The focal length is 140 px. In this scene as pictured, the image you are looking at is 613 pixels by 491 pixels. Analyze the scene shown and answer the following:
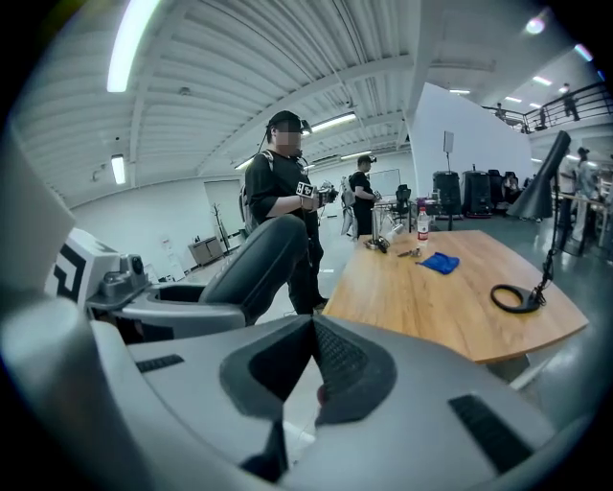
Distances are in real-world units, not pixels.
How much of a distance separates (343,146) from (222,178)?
14.726 feet

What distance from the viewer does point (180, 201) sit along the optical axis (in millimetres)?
3357

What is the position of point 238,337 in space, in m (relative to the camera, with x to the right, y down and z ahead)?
(-0.037, 0.050, 0.065)

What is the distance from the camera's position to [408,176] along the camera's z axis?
4.216m

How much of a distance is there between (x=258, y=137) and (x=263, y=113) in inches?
41.03

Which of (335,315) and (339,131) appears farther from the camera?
(339,131)

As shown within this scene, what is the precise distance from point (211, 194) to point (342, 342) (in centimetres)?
549.2

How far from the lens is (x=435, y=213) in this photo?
1545 mm

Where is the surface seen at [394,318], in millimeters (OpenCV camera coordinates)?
(254, 223, 367)

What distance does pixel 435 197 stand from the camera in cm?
182.6

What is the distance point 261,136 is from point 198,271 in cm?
394.3

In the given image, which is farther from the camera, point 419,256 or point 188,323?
point 419,256

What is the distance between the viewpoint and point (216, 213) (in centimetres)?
419.1

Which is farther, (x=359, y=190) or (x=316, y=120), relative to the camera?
(x=316, y=120)

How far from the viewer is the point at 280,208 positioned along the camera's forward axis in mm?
732

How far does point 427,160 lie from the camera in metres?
2.301

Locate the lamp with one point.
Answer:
[536,197]

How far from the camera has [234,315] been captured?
9.2 cm
